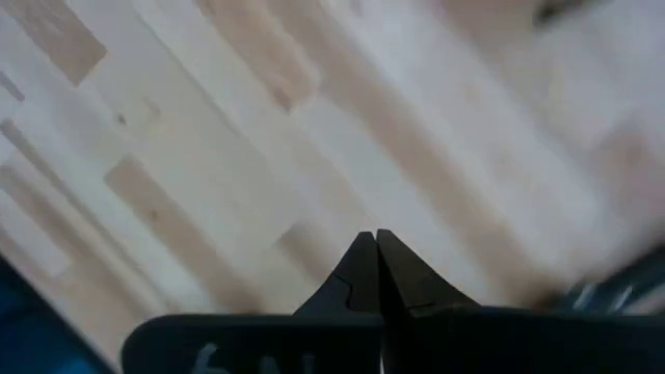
(1) Determine whether the spot at pixel 619,203 is positioned farther from the camera than the spot at pixel 79,210.
Options: Yes | No
Solution: No
(2) What's the camera's distance to the spot at pixel 629,287?
Options: 23.8 inches | 11.2 inches
Solution: 11.2 inches
(3) The spot at pixel 630,239 is less than 6 inches from camera, true?
Options: Yes | No
Solution: No
